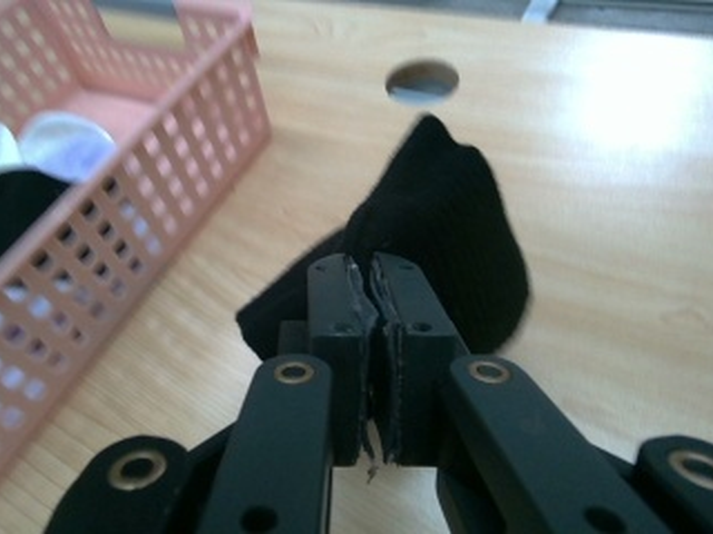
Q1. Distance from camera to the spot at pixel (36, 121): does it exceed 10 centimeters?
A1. Yes.

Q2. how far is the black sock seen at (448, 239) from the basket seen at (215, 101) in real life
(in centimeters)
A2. Just about 18.2 centimeters.

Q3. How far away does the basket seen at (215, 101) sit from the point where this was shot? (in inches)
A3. Depth: 10.2 inches.

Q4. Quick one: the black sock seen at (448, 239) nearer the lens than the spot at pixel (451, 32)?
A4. Yes.

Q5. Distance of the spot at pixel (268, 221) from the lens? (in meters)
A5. The spot at pixel (268, 221) sits about 0.283 meters away.

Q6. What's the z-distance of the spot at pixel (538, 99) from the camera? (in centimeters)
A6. The camera is 31.1 centimeters from the spot at pixel (538, 99).

